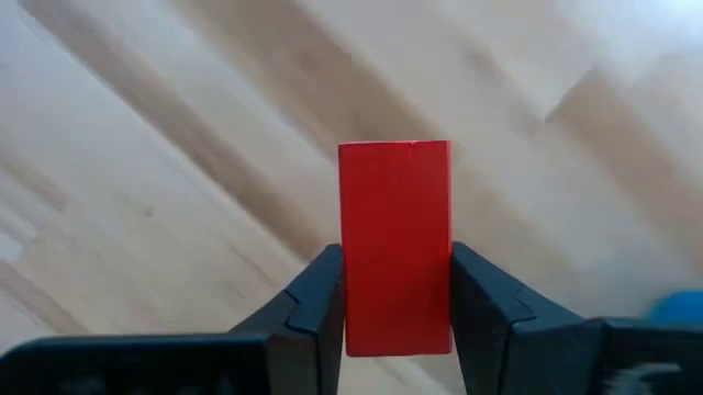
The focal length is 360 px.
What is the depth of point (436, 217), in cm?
9.3
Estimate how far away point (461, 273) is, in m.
0.086
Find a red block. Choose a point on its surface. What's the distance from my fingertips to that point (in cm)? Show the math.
Where the fingertips would meet: at (393, 260), depth: about 10.9 cm
Red block: at (393, 173), depth: about 9.3 cm
Ahead = object depth - fingertip depth = 9.3 - 10.9 = -1.6 cm
Right of the fingertips: about -0.2 cm
Down from the fingertips: about -2.5 cm
Total distance = sqrt(ahead^2 + right^2 + down^2) = sqrt((-1.6)^2 + (-0.2)^2 + (-2.5)^2) = 3.0 cm
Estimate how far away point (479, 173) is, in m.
0.172
